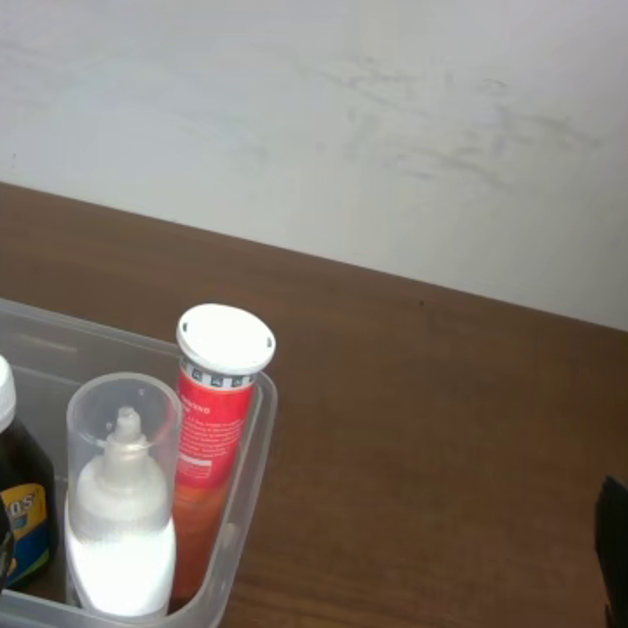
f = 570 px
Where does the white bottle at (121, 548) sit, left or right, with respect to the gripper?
Confirmed: left.

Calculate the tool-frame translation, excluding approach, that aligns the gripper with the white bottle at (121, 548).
Move 0.047 metres to the left and 0.062 metres down.

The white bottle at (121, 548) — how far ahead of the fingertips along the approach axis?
0.050 metres from the fingertips.

